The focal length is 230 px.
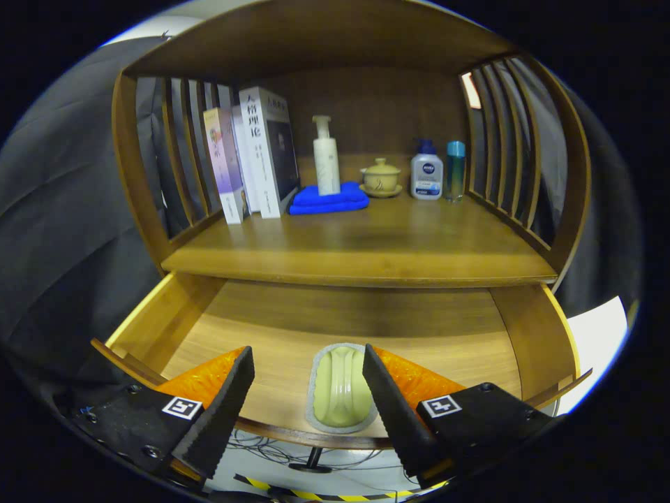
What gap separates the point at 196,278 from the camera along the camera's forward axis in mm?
307

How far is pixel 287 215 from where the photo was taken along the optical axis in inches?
14.74

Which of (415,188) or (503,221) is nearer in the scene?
(503,221)

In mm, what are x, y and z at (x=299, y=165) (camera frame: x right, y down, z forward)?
(-76, -222, 478)

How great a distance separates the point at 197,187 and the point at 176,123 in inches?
6.01

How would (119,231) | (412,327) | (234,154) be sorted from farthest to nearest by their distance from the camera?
(119,231) > (234,154) > (412,327)

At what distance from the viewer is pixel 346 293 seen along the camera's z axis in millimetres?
356

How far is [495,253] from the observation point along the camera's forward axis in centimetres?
23.0

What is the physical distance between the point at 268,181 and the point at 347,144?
0.225 metres

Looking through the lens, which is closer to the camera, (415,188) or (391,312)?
(391,312)

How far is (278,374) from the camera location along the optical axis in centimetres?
23.0

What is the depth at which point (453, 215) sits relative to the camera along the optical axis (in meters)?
0.343

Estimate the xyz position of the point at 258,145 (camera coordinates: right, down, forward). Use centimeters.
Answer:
(-11.3, -19.0, 30.5)

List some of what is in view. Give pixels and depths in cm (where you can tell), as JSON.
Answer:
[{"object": "white pump bottle", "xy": [326, 157], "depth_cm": 37.8}, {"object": "wooden drawer", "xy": [509, 335]}, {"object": "folded blue cloth", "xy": [329, 200], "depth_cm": 36.8}, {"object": "lidded yellow cup", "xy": [380, 177], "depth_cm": 39.4}]

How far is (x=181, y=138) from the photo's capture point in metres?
0.280

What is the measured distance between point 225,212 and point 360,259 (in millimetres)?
254

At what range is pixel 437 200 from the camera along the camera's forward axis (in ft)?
1.357

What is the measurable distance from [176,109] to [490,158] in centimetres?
56.9
